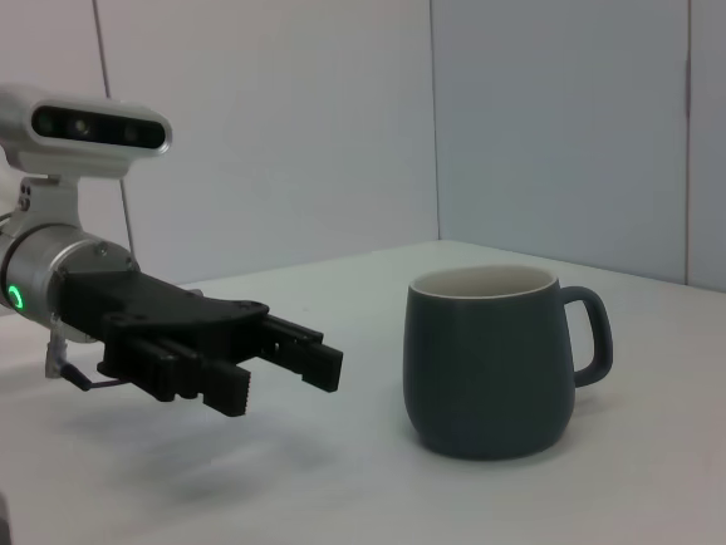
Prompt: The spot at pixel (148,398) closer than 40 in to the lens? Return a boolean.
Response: true

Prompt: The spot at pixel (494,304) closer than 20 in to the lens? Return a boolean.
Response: true

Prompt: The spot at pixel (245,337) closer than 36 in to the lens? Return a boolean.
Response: true

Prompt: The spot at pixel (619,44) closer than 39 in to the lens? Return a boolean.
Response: true

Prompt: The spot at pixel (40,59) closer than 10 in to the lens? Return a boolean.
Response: false

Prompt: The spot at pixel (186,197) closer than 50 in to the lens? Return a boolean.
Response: true

